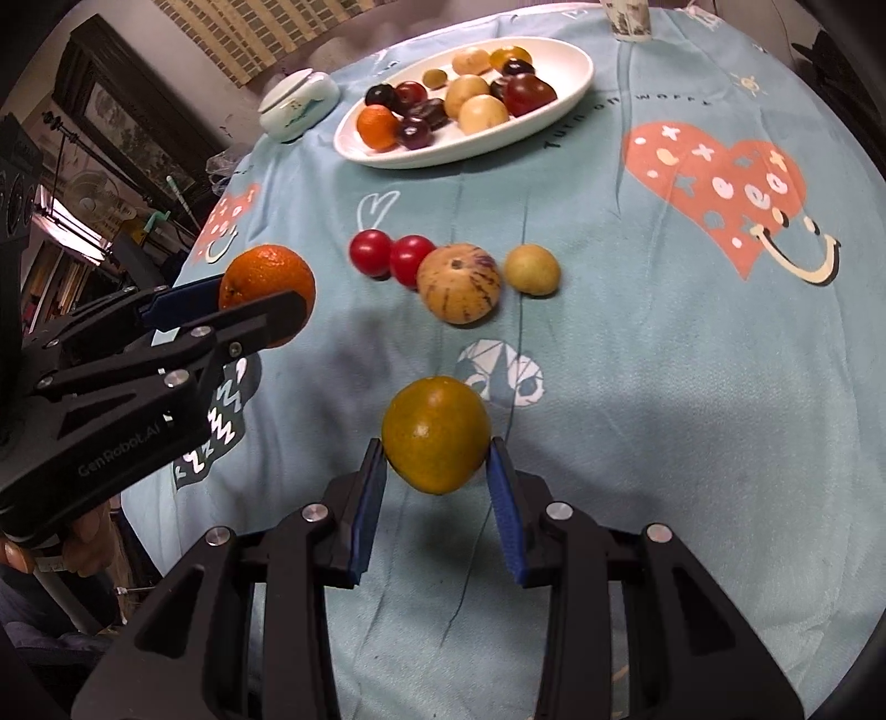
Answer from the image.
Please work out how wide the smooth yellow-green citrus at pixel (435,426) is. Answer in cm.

3.7 cm

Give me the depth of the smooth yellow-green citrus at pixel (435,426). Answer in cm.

10.4 cm

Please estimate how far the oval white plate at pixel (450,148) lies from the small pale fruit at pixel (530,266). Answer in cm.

10.8 cm

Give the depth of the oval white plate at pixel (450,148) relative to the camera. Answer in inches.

7.6 in

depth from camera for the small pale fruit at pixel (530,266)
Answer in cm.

15.3 cm

